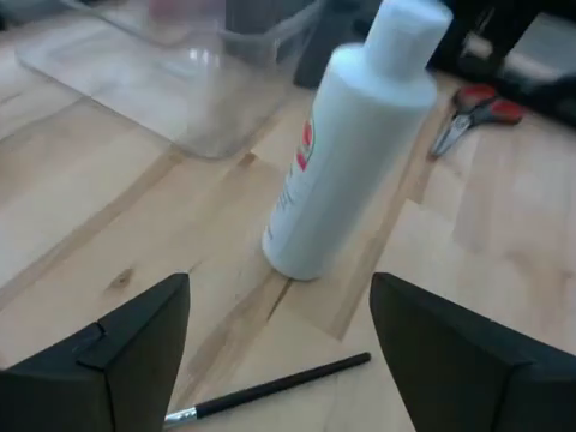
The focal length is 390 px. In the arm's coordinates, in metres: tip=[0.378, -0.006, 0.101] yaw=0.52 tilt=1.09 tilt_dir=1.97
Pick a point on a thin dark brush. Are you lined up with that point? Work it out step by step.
Thin dark brush: pixel (269, 390)
Where the gripper would land if it went straight down: (222, 402)
Gap right in the picture ~ 0.024 m
Gap up in the picture ~ 0.007 m
Picture right, in the arm's axes = (cos(yaw), sin(yaw)) = (cos(0.52), sin(0.52)) = (0.868, 0.497)
Picture up, in the arm's axes = (-sin(yaw), cos(yaw)) = (-0.497, 0.868)
Move = gap right * picture right + gap up * picture up = 0.024 * (0.868, 0.497) + 0.007 * (-0.497, 0.868) = (0.017, 0.018) m
New position = tip + move = (0.378, -0.006) + (0.017, 0.018) = (0.395, 0.012) m
Distance to move = sqrt(0.017**2 + 0.018**2) = 0.025 m
Lined up (within 0.02 m)? 0.025 >= 0.02, so no
